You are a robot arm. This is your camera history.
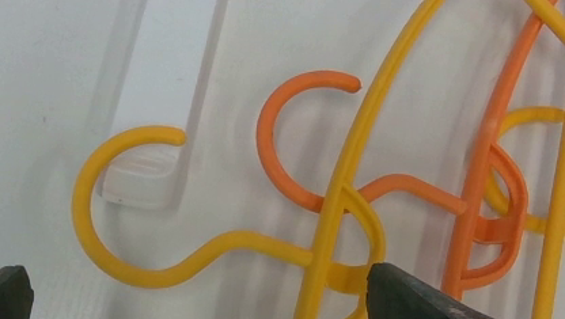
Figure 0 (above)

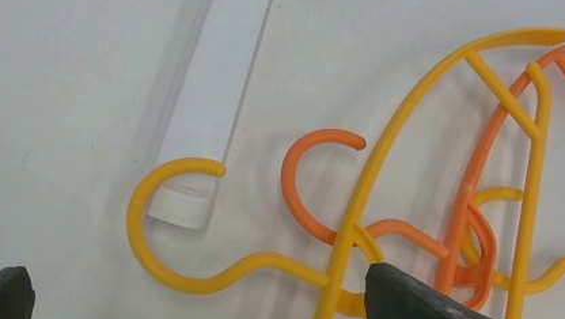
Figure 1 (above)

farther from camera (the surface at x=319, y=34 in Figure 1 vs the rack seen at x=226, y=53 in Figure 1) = The surface at x=319, y=34 in Figure 1.
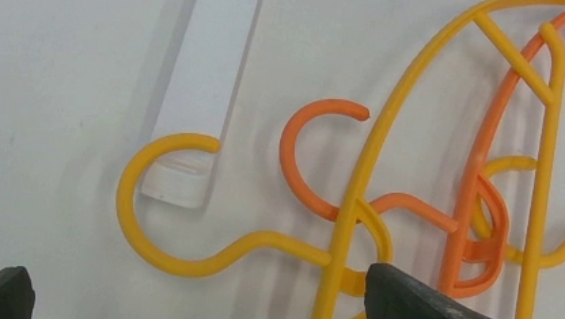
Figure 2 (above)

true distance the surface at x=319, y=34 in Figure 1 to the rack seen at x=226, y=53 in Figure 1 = 7.1 cm.
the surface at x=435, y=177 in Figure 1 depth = 32.5 cm.
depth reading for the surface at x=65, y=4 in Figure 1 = 30.9 cm.
